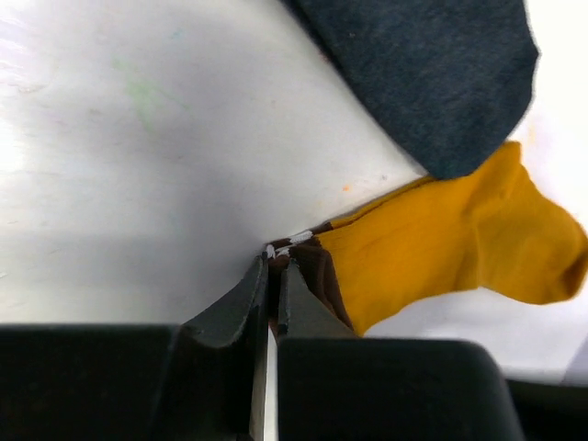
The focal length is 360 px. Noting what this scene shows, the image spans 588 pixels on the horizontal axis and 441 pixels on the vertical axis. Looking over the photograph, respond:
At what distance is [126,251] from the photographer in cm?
12.2

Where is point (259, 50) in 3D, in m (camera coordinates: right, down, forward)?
(-0.011, -0.056, 0.117)

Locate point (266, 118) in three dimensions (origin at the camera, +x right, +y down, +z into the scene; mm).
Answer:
(-9, -37, 128)

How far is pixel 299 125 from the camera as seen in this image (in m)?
0.136

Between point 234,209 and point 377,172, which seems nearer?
point 234,209

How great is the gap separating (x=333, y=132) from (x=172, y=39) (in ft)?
0.223

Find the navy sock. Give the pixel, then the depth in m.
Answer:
(432, 73), 0.150 m

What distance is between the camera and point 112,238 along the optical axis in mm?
118

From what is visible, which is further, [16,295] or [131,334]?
[16,295]

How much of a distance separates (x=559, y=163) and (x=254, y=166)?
238 mm

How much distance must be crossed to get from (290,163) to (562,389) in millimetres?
145

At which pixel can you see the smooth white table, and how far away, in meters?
[138, 138], 0.110 meters

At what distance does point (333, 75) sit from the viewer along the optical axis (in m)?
0.134

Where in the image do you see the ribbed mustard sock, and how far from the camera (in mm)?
(441, 248), 206 mm

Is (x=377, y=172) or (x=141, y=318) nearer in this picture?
(x=141, y=318)

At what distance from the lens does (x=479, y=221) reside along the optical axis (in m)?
0.212

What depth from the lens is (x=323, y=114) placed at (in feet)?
0.457

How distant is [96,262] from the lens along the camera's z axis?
0.119 meters

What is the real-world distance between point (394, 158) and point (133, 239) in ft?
0.385

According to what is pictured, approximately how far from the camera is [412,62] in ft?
0.466
